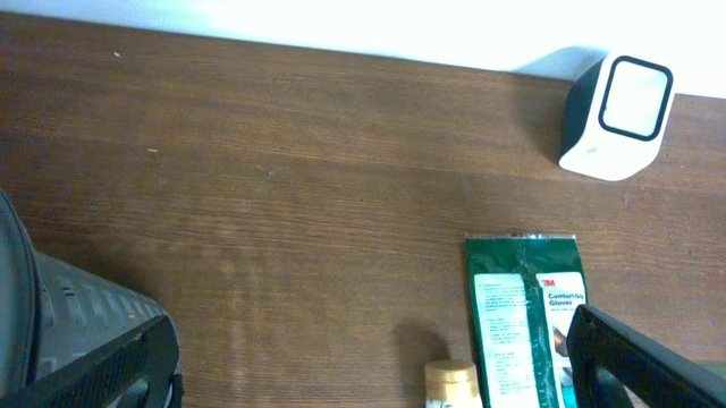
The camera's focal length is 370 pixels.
How far does the green packet lie from the point of view of this shot?
1) 39.5 centimetres
2) 57.3 centimetres
Answer: 1
Is the green packet on the left or right of the gripper as seen in the photo?
1) left
2) right
Answer: 2
